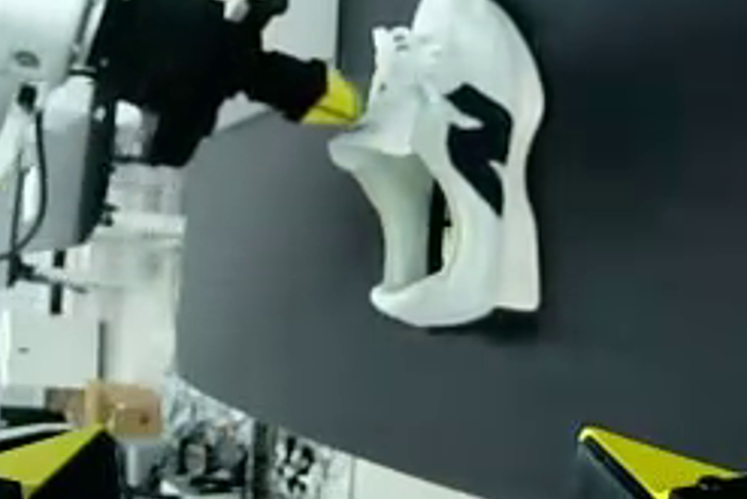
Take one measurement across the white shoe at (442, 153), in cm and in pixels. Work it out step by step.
Real size: about 14.9 cm
Edge pixels: (334, 152), (527, 155)
Size in the image = sqrt((527 - 334)^2 + (155 - 152)^2) = 193 px
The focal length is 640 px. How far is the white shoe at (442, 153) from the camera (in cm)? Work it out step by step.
Depth = focal length * real size / size in the image = 640 * 14.9 / 193 = 49.4 cm
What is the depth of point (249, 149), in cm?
87.2
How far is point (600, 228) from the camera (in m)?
0.434
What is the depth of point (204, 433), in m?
2.281
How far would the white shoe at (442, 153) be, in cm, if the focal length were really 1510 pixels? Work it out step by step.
Depth = focal length * real size / size in the image = 1510 * 14.9 / 193 = 116.6 cm
